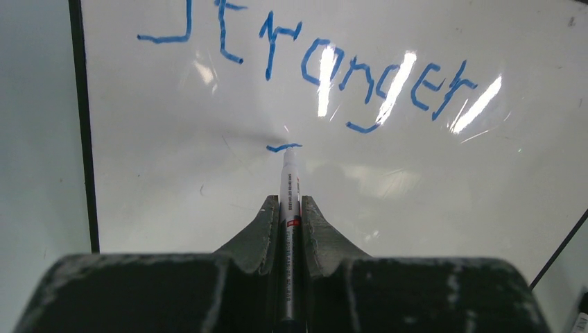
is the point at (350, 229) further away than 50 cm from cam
No.
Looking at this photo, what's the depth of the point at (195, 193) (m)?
0.221 m.
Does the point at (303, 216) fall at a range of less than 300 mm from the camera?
Yes.
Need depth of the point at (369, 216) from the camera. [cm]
24.8 cm.
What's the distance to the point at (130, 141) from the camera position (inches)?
7.8 in.
